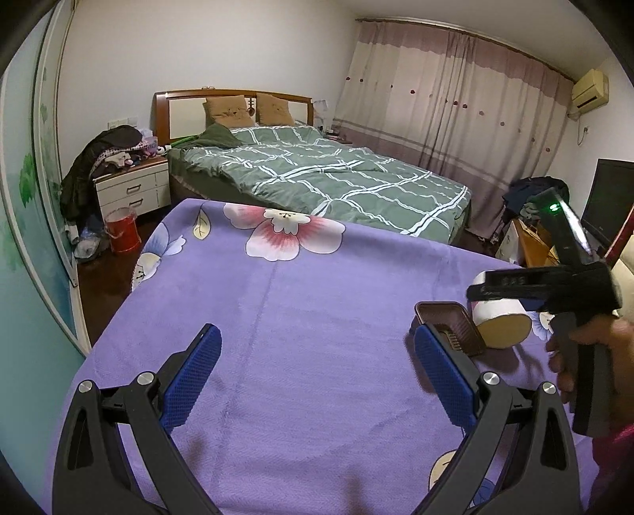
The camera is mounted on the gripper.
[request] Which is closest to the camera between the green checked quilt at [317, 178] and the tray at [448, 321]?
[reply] the tray
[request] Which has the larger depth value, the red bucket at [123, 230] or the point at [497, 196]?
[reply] the point at [497, 196]
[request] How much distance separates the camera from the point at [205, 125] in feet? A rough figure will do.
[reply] 6 feet
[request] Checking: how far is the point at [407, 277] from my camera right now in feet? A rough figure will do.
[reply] 1 foot
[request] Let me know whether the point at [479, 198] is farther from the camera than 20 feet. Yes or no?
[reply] no
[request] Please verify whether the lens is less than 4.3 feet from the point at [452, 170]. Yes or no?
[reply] no
